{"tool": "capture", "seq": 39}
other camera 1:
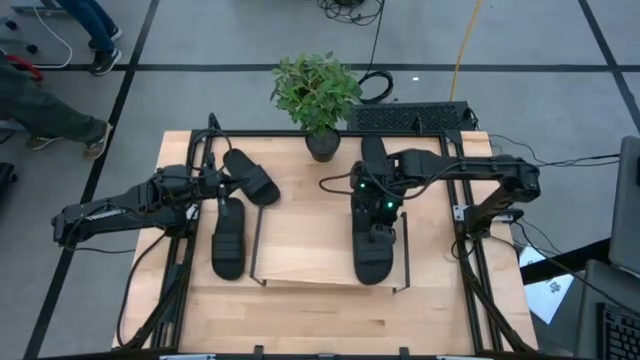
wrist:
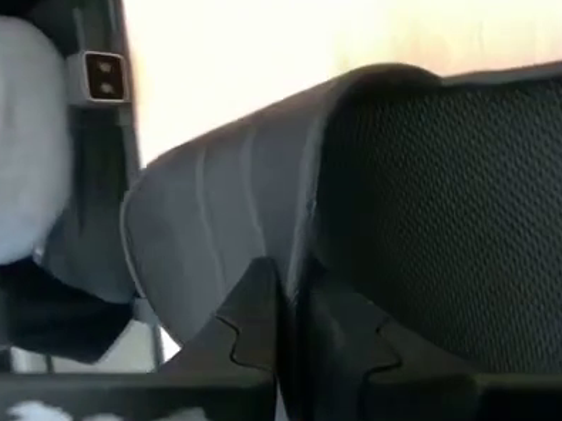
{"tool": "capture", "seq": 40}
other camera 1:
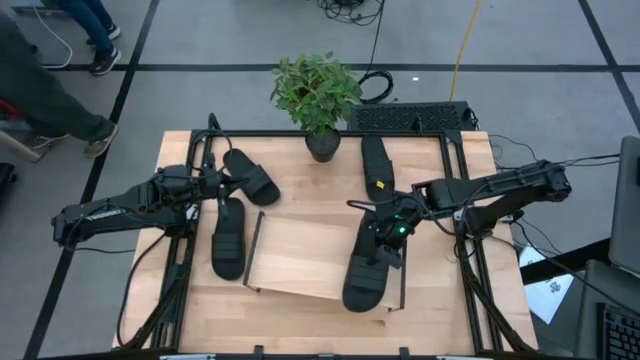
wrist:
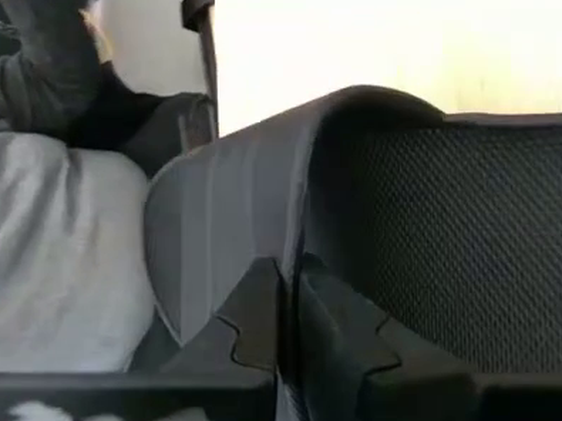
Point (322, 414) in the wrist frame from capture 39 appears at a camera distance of 7.9 cm.
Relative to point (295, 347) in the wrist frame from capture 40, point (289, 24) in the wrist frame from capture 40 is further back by 27.1 cm.
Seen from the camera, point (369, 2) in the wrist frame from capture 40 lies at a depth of 32.1 cm.
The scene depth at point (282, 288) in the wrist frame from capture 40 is 9.1 cm.
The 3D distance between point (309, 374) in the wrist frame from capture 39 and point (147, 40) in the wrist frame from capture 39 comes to 35.6 cm.
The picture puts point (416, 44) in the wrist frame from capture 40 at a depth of 30.2 cm.
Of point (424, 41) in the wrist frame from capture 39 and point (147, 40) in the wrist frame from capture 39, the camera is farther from point (147, 40) in the wrist frame from capture 39.
